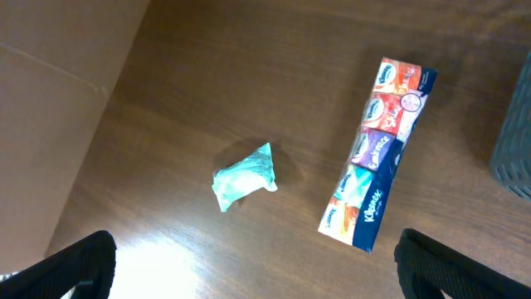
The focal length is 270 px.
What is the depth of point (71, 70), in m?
0.52
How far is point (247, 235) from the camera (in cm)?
45.8
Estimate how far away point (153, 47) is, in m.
0.59
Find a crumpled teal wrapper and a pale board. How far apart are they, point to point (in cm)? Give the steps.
Crumpled teal wrapper: pixel (245, 176), depth ≈ 43.2 cm
Pale board: pixel (50, 108), depth ≈ 50.3 cm
Offset in the image plane ≈ 39.3 cm
Depth offset = 50.3 − 43.2 = 7.1 cm
Total distance = √(offset in the image plane² + depth offset²) = √(39.3² + 7.1²) = 39.9 cm
